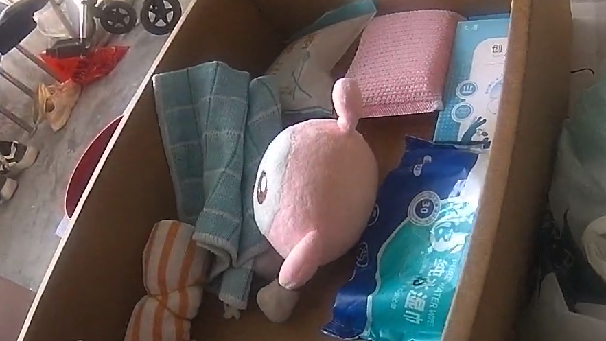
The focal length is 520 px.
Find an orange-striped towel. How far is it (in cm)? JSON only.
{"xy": [176, 264], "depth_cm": 38.1}
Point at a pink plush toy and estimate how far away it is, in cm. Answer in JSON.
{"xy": [317, 174], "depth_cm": 30.0}
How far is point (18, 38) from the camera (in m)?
1.724
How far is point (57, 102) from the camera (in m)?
1.932
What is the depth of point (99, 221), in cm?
37.7
